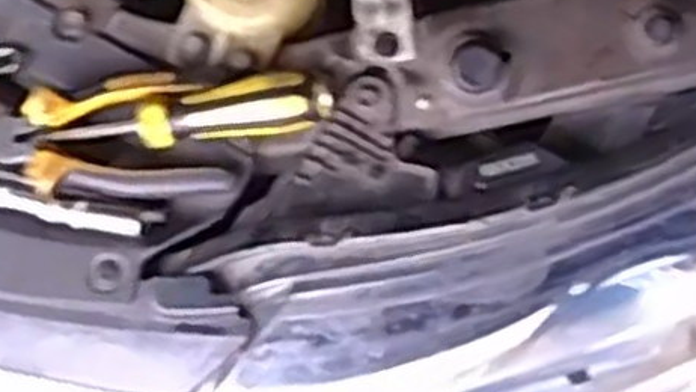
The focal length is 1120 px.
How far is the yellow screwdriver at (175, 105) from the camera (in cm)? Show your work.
Edge pixels: (20, 113), (331, 109)
Real span across the view ≈ 17.4 cm
Span in pixels = √((331 - 20)² + (113 - 109)²) = 311 px
Distance = focal length · real span / span in pixels = 1120 · 17.4 / 311 = 62.7 cm
